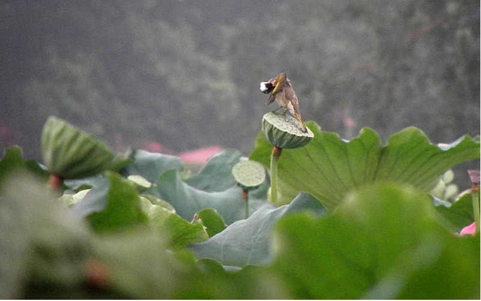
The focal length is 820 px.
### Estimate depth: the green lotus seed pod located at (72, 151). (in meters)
Approx. 1.41 m

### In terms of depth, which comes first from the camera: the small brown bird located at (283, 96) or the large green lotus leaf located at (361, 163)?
The small brown bird

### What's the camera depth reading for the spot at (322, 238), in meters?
Approx. 1.10 m

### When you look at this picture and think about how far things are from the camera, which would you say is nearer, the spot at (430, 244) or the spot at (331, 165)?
The spot at (430, 244)

